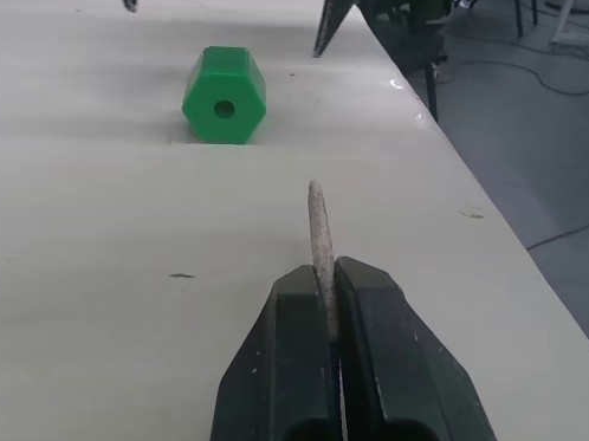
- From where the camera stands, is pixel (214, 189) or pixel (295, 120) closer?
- Pixel (214, 189).
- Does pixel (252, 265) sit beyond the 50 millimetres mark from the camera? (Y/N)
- Y.
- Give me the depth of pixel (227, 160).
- 174 millimetres.
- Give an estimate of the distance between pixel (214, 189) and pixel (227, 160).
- 20 millimetres.
